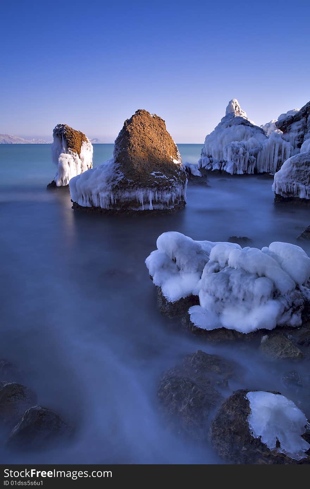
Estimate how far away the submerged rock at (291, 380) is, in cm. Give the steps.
Opposite edges: (282, 378), (301, 378)
Real size ≈ 18.8 cm
Apparent size = 301 - 282 = 19 px
Focal length ≈ 290 px
Distance from the camera = focal length · real size / apparent size = 290 · 18.8 / 19 = 286.9 cm
